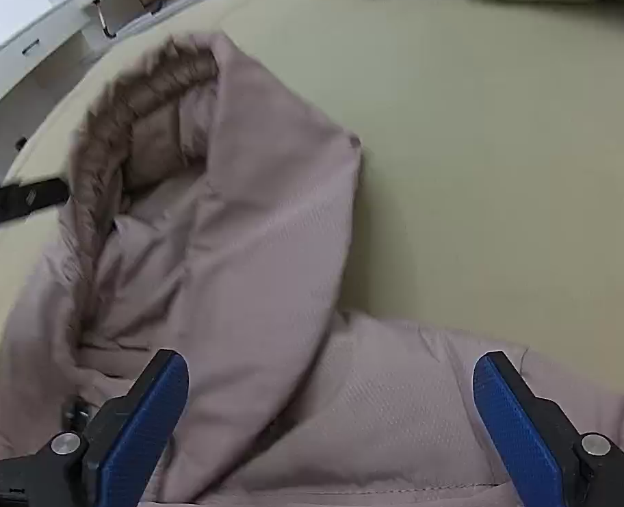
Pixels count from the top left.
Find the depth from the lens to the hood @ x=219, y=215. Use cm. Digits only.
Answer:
22.1
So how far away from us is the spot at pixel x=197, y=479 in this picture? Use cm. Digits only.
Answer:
16.4
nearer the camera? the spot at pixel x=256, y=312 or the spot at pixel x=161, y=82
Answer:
spot at pixel x=256, y=312
